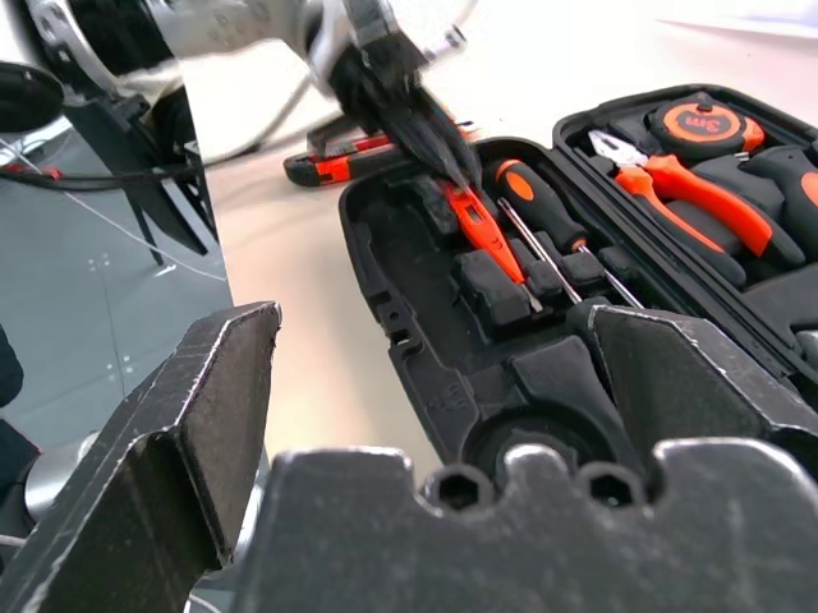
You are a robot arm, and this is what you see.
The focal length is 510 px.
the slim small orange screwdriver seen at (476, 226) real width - 1.9 cm
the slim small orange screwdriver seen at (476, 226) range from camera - 28.8 cm
